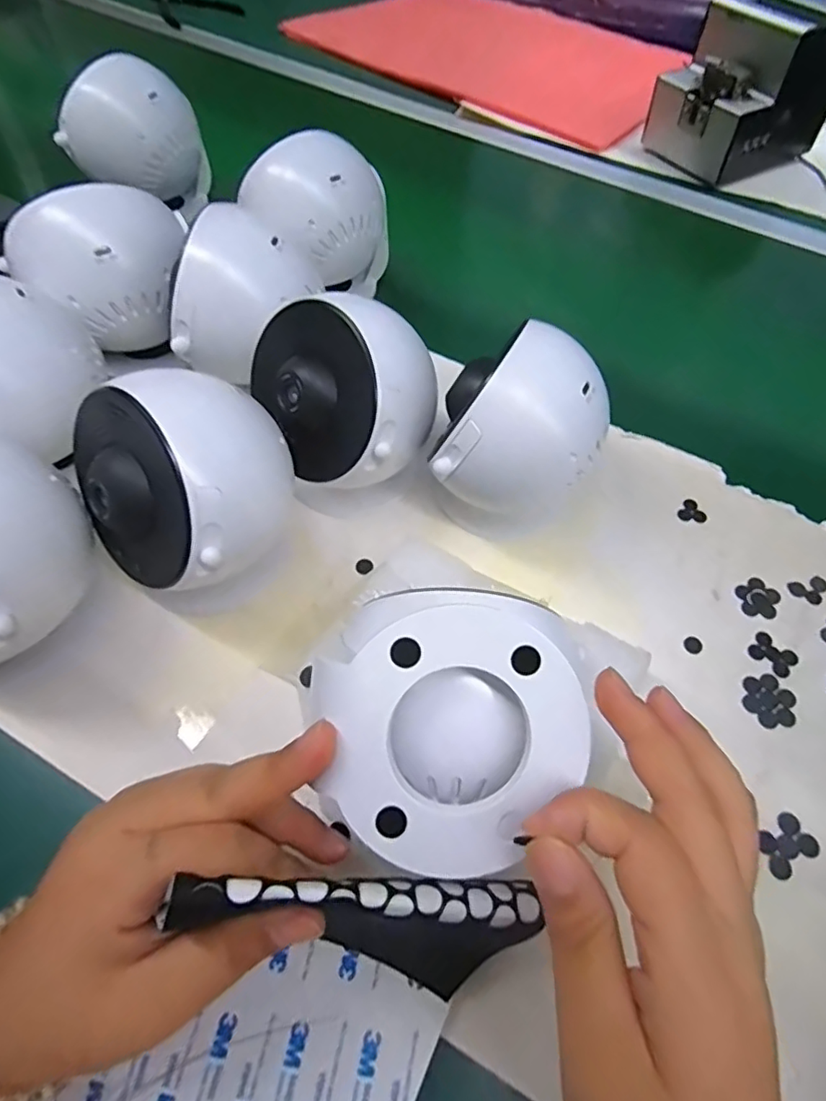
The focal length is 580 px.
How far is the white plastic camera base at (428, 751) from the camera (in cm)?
21.2
